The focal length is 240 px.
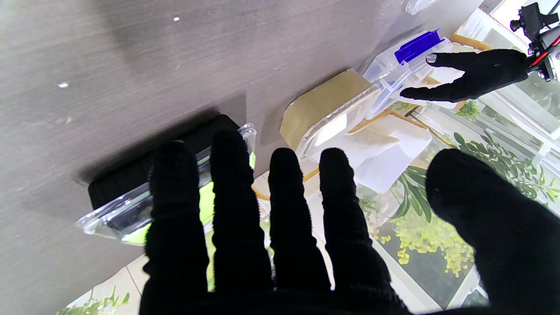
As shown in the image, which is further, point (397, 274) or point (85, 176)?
point (397, 274)

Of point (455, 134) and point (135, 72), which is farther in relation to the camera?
point (455, 134)

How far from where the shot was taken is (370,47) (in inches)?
15.11

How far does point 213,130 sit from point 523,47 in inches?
47.00

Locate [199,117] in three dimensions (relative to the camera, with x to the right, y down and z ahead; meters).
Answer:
(-0.081, -0.035, 0.223)

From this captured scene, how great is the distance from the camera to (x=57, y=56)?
0.109 metres

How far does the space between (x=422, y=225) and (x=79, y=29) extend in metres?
0.579

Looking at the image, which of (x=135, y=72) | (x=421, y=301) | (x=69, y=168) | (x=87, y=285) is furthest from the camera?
(x=421, y=301)

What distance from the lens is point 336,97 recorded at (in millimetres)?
352

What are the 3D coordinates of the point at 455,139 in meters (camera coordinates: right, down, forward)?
(0.494, -0.046, 0.691)

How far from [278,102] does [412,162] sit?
438 millimetres

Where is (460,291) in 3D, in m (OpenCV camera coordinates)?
(0.322, 0.252, 0.436)

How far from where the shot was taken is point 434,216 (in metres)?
0.510

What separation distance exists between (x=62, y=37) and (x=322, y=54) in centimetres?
24.5

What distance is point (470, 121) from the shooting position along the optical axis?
767 millimetres

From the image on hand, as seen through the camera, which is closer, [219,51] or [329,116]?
[219,51]

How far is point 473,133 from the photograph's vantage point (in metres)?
0.731

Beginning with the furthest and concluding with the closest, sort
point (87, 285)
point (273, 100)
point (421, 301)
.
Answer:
point (421, 301), point (87, 285), point (273, 100)

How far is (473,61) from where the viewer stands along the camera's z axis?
35.8 cm

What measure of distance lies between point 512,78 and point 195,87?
43.9 cm

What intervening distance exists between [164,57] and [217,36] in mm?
38

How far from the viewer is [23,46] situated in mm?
98

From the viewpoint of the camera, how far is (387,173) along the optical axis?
0.561m
